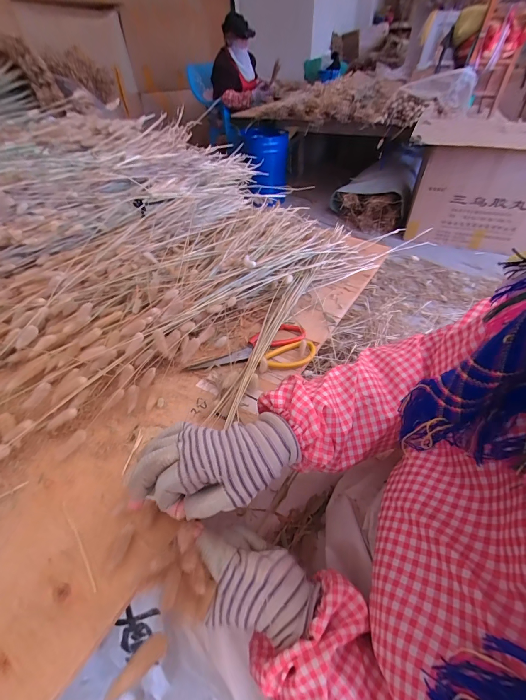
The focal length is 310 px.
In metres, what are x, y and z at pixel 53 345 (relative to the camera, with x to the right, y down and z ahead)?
(-0.308, -0.006, 0.454)

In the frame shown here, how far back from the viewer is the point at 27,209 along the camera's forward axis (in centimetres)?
58.5

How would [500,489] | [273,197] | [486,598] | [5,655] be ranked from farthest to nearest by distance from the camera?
[273,197], [5,655], [500,489], [486,598]

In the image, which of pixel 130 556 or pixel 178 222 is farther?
pixel 178 222

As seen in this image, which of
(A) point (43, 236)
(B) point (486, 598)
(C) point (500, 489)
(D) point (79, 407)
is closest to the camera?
(B) point (486, 598)

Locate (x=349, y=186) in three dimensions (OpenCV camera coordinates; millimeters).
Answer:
(715, -1350, 2543)

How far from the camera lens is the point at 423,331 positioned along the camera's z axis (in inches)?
54.37

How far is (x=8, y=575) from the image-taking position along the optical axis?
28.6 centimetres

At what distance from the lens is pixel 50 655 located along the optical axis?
0.810 ft

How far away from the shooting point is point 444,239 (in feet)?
6.959

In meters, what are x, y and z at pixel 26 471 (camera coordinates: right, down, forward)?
(-0.270, 0.139, 0.352)

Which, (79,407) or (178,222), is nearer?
(79,407)

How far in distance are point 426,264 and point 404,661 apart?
2099 mm

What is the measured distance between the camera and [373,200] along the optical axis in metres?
2.437

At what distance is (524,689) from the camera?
139 millimetres

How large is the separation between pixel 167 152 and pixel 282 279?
0.577 metres

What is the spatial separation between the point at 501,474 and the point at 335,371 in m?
0.162

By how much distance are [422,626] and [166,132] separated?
1.116m

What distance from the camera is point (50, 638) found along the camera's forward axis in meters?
0.254

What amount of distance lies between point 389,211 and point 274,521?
2568mm

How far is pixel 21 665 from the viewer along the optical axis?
0.798 feet

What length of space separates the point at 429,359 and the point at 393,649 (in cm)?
25.0

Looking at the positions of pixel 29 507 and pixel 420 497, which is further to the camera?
pixel 29 507
